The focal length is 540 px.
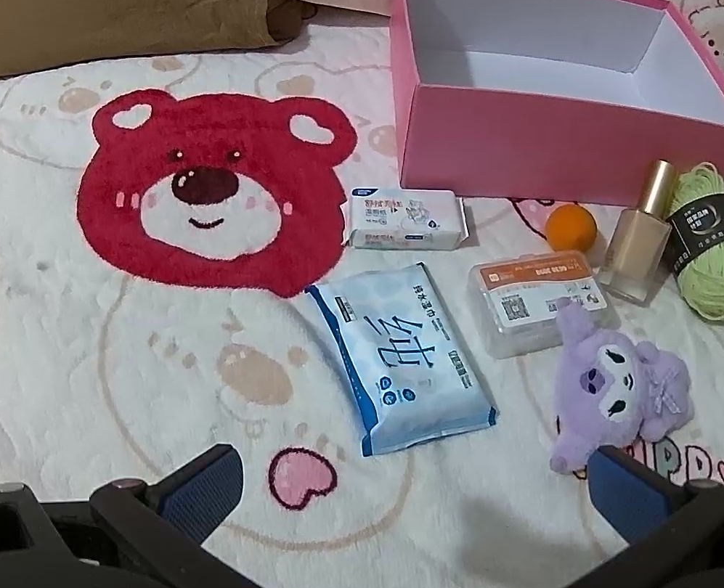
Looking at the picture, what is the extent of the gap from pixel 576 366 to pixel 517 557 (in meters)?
0.12

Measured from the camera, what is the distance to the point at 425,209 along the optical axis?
387mm

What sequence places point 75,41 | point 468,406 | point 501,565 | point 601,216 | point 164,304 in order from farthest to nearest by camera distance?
point 75,41 > point 601,216 > point 164,304 > point 468,406 > point 501,565

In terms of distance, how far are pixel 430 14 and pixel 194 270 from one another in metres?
0.33

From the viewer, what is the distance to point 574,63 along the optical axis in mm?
514

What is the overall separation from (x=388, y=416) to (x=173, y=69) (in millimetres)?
394

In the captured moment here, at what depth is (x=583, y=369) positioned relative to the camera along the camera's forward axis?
30.6cm

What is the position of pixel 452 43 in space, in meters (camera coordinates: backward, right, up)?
(-0.501, 0.085, 0.254)

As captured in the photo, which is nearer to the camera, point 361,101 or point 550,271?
point 550,271

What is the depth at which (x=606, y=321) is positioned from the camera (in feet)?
1.19

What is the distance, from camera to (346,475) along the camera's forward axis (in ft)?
0.97

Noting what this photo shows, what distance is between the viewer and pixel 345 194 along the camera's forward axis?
0.41 m

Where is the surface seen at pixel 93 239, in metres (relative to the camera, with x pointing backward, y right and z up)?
(-0.374, -0.203, 0.043)

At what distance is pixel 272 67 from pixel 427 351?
0.32 metres

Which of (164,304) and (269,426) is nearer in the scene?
(269,426)

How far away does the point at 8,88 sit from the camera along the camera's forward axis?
1.540 feet

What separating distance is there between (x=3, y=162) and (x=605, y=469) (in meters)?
0.52

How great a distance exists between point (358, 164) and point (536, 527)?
0.30 meters

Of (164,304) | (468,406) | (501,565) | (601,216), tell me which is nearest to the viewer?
(501,565)

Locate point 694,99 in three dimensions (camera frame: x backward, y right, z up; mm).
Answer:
(-419, 307, 190)

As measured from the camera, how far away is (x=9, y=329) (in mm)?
328

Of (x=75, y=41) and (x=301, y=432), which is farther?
(x=75, y=41)

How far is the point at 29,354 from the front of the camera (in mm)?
320
